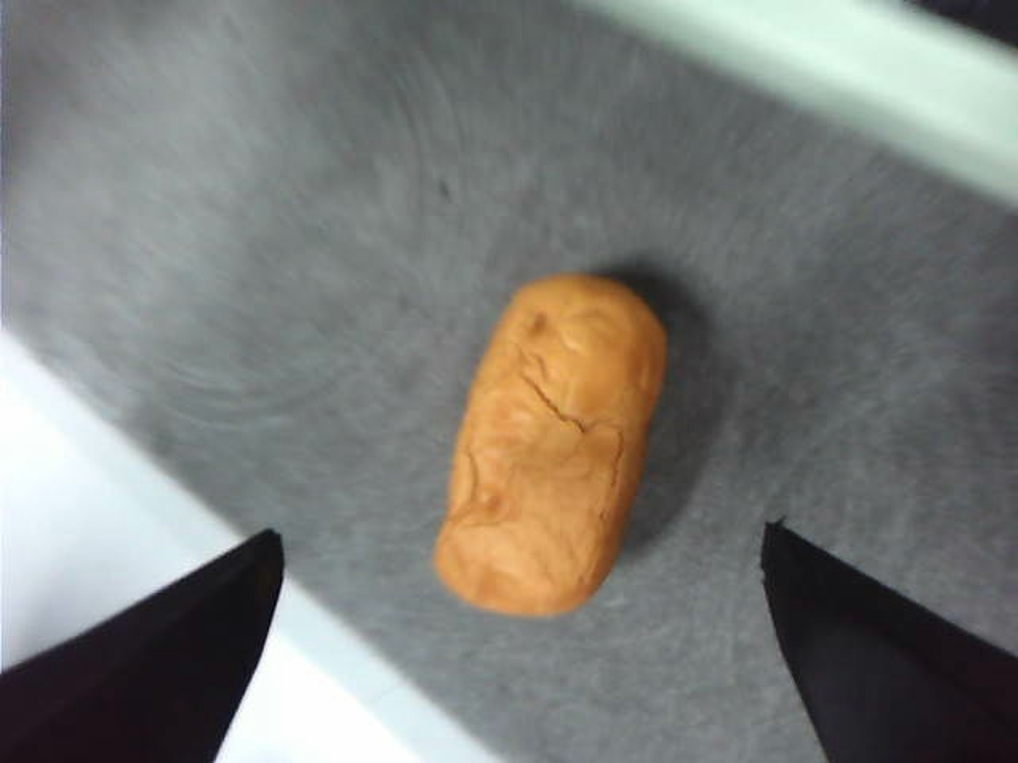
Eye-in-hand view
Q: How broad is the potato at column 552, row 444? Reply in plain English.
A: I'd estimate 46 mm.
Q: the depth at the potato at column 552, row 444? Reply in plain English.
A: About 172 mm.
Q: The potato at column 552, row 444, length end to end? Reply in plain English.
A: close to 90 mm
